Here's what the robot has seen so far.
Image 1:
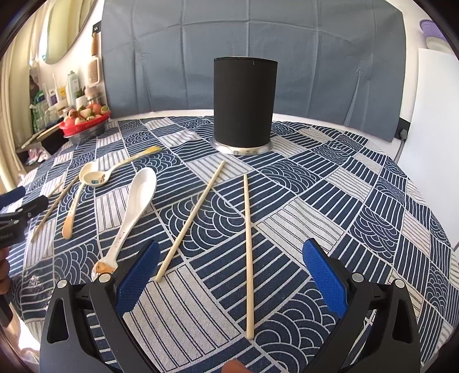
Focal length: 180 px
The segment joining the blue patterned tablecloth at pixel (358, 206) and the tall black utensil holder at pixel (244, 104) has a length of 0.22 meters.
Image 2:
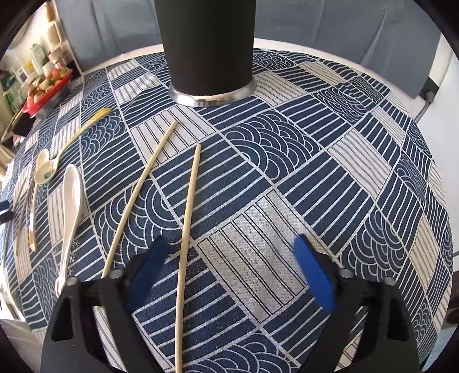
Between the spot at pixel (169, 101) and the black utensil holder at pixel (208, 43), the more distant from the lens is the spot at pixel (169, 101).
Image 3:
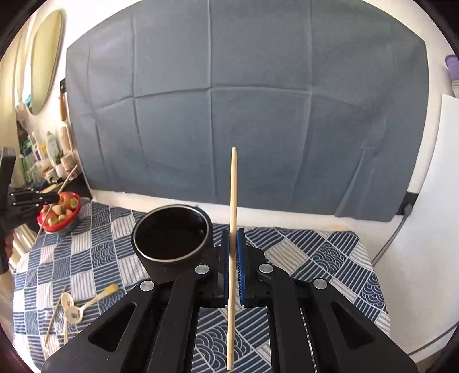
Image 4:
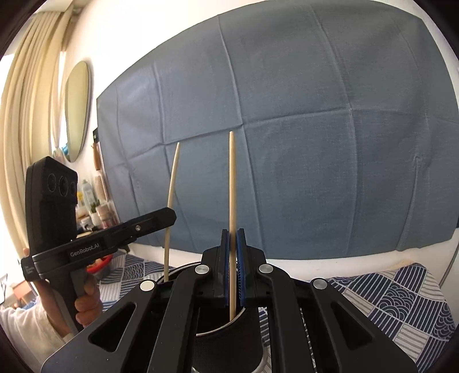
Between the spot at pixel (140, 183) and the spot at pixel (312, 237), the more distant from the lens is the spot at pixel (140, 183).
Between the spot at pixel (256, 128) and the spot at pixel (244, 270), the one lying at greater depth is the spot at pixel (256, 128).
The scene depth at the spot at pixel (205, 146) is 0.37 meters.
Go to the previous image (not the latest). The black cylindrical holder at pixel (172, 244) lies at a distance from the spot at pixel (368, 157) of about 0.47 meters.
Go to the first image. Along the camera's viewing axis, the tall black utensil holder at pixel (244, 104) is 0.24 meters out.
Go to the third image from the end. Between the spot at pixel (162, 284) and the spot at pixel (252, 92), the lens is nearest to the spot at pixel (162, 284).
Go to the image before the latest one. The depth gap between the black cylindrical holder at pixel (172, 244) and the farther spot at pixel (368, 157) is 0.07 meters.
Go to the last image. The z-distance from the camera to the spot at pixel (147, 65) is 0.37 meters.
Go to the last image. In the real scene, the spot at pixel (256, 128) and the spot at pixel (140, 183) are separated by 0.38 meters, point to point.
